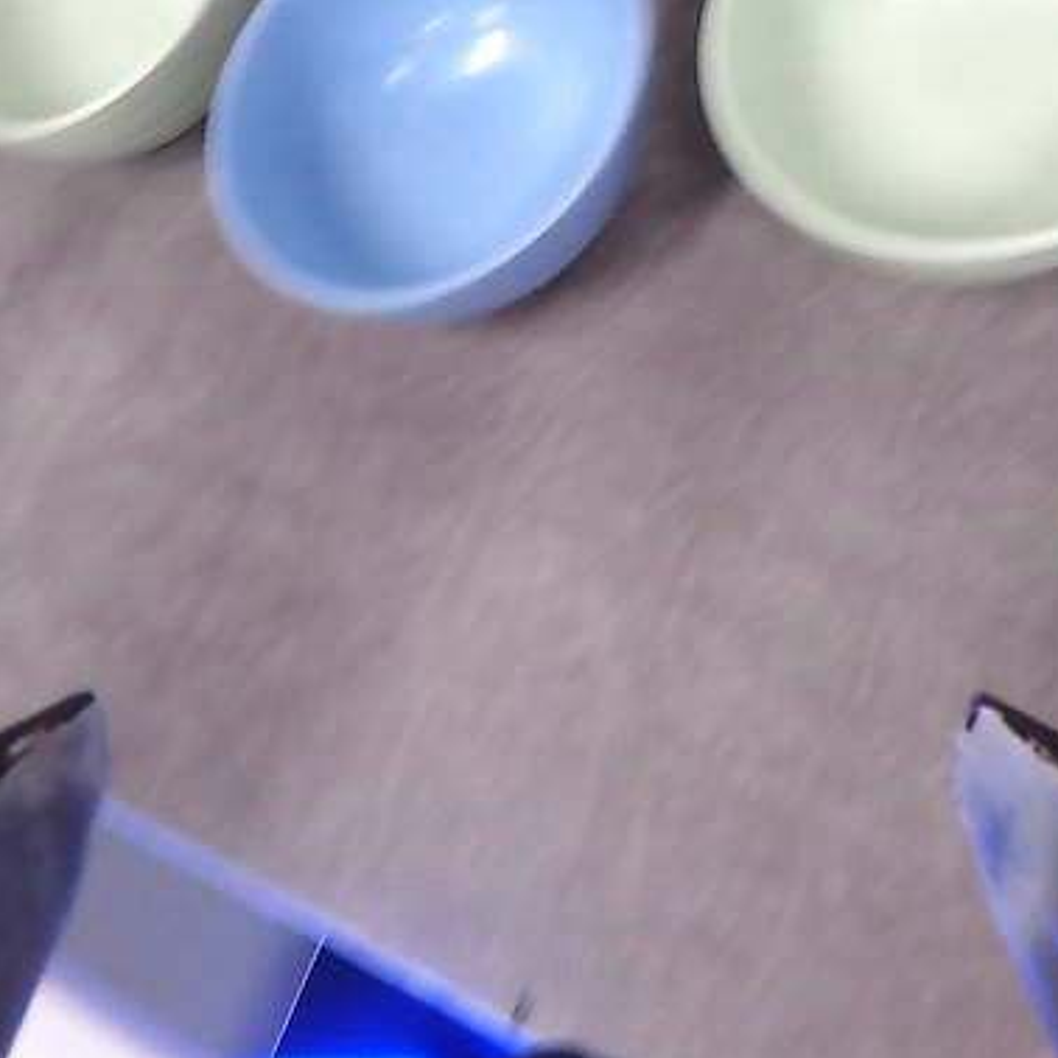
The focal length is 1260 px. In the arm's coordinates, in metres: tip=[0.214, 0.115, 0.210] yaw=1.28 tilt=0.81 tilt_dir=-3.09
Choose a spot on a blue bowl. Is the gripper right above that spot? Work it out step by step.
Blue bowl: at (426, 88)
Going straight down, the gripper lands at: (800, 877)
Error right in the image ≈ -0.102 m
Error up in the image ≈ 0.249 m
Image right, in the arm's axes = (cos(yaw), sin(yaw)) = (cos(1.28), sin(1.28)) = (0.287, 0.958)
Image up, in the arm's axes = (-sin(yaw), cos(yaw)) = (-0.958, 0.287)
Move = error right × image right + error up × image up = -0.102 × (0.287, 0.958) + 0.249 × (-0.958, 0.287) = (-0.268, -0.026) m
Target = tip + move = (0.214, 0.115) + (-0.268, -0.026) = (-0.054, 0.089) m
Distance to move = √((-0.268)² + (-0.026)²) = 0.269 m
Lined up (within 0.02 m)? 0.269 ≥ 0.02, so no
